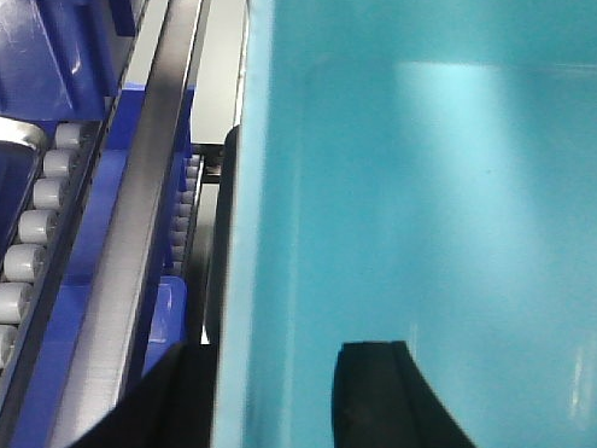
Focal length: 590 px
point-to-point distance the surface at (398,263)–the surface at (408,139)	4.6 centimetres.
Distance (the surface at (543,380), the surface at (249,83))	14.7 centimetres.
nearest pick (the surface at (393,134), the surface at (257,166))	The surface at (257,166).
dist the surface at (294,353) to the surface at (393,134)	9.3 centimetres.
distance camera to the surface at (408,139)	22.1 centimetres.
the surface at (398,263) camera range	21.1 centimetres.
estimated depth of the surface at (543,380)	20.6 centimetres.
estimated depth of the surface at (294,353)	23.7 centimetres.
